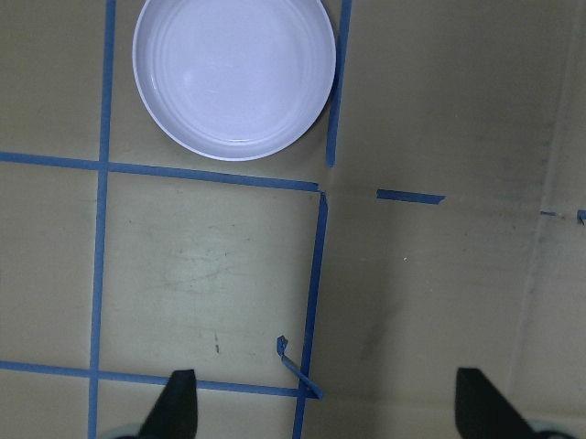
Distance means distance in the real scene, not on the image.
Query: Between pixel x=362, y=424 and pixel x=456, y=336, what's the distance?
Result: 15.3 cm.
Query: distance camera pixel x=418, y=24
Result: 43.8 cm.
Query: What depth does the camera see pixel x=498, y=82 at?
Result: 44.7 cm.
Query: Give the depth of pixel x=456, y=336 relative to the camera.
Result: 48.7 cm.
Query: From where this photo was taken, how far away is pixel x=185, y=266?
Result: 47.2 cm.
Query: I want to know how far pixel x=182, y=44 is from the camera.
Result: 43.5 cm.
